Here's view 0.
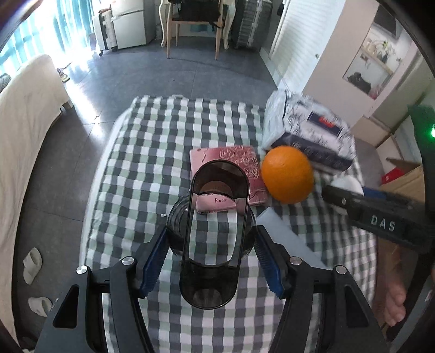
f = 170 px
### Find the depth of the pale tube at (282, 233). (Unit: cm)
about 14.8 cm

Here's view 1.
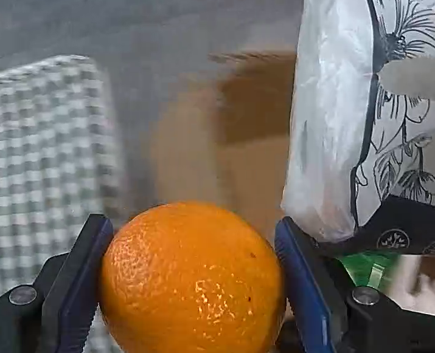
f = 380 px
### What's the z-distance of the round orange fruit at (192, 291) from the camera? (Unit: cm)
about 8.6 cm

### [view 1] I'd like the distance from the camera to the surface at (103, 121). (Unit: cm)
about 34.6 cm

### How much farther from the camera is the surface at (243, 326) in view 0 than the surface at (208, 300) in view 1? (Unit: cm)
2.4 cm

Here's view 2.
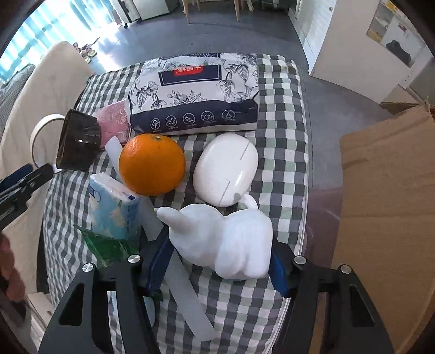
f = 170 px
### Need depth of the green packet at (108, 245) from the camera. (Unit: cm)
about 10.8 cm

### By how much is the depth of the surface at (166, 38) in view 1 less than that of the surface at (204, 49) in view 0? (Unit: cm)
35.6 cm

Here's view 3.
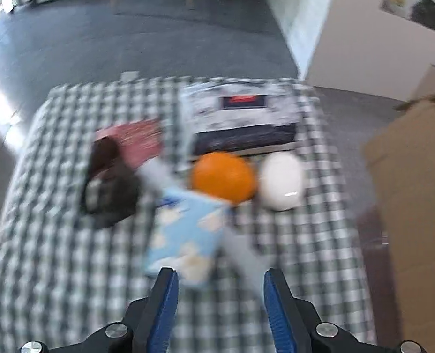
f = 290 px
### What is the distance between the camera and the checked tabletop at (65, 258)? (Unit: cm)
about 23.3 cm

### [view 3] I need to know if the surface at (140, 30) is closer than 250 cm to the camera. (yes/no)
yes

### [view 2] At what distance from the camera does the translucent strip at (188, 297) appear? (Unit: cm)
about 12.7 cm

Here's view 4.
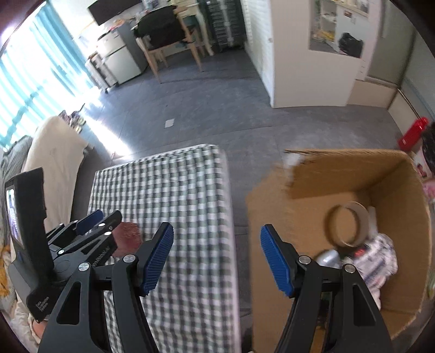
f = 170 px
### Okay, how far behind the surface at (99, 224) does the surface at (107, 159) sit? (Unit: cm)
about 103.2 cm

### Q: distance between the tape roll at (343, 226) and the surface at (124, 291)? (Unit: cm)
about 34.8 cm

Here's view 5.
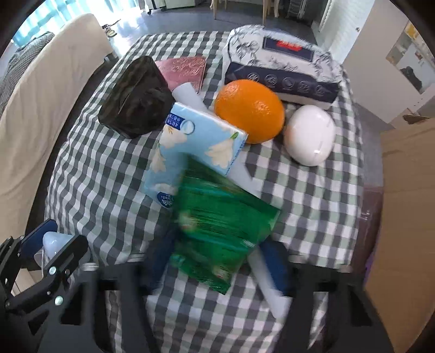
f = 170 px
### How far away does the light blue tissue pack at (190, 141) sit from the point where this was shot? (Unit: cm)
about 9.9 cm

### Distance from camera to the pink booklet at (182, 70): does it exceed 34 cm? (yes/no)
no

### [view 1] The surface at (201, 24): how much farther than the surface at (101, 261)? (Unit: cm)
about 92.6 cm

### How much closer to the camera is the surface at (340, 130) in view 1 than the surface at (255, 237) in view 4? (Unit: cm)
14.1 cm

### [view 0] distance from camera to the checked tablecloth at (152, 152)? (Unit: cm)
about 17.0 cm

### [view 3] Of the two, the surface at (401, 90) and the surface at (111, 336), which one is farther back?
the surface at (401, 90)

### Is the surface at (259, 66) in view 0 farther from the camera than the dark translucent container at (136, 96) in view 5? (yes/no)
yes

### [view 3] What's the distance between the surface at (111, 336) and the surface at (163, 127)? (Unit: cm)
about 27.7 cm

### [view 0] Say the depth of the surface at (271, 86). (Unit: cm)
about 114.0 cm

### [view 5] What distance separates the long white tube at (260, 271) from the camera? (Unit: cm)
about 10.6 cm

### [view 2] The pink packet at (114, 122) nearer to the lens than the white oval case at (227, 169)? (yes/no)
no

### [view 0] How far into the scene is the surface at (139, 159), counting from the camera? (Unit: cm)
about 16.5 cm

